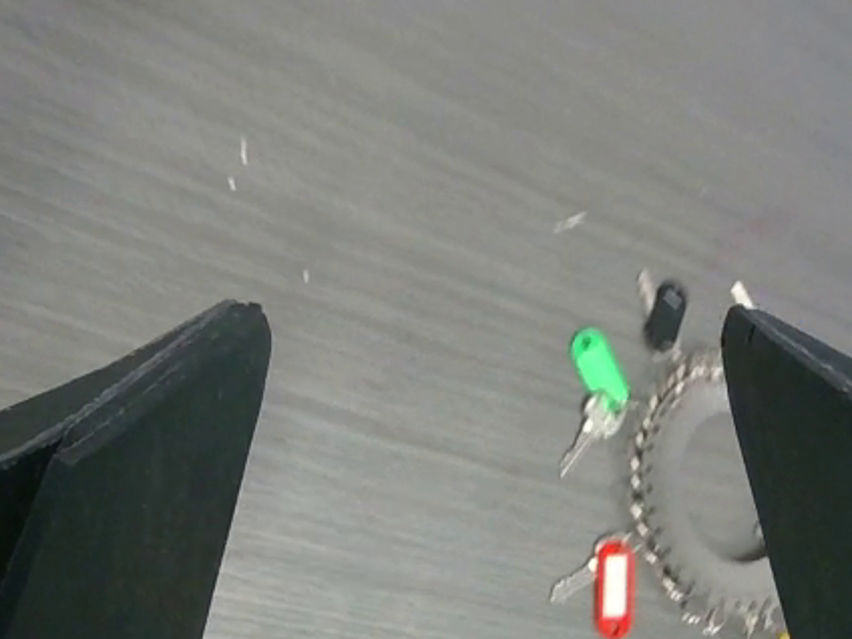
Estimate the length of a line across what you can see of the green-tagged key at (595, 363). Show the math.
Real size ≈ 5.1 cm
Edges: (579, 330), (620, 411)
Apparent size = √((620 - 579)² + (411 - 330)²) = 91 px
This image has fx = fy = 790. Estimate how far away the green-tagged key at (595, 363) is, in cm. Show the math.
Distance from the camera = focal length · real size / apparent size = 790 · 5.1 / 91 = 44.3 cm
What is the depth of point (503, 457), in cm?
40.3
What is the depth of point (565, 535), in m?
0.408
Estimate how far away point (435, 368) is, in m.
0.396
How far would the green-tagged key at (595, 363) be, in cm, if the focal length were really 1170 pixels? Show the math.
Distance from the camera = focal length · real size / apparent size = 1170 · 5.1 / 91 = 65.6 cm
